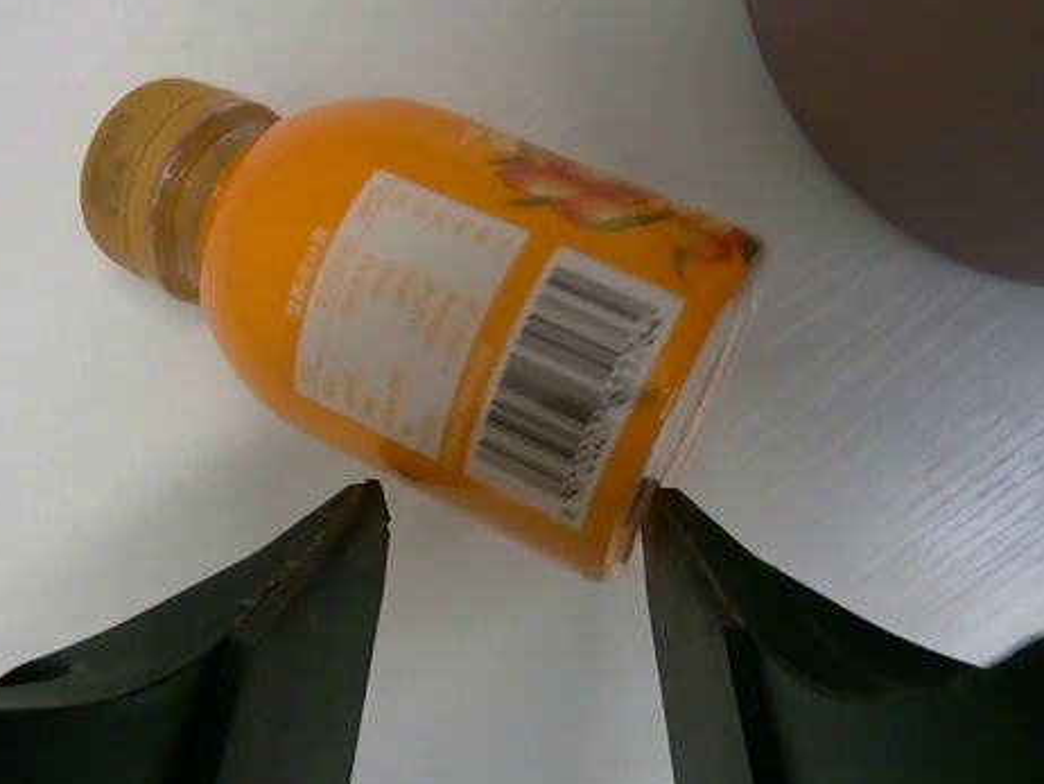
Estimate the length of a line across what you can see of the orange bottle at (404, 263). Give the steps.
Physical size ≈ 5.3 cm
Edges: (318, 436), (474, 125)
Size in pixels = √((474 - 318)² + (436 - 125)²) = 348 px
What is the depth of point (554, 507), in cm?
12.1
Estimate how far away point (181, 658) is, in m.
0.078
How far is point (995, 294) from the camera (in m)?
0.191
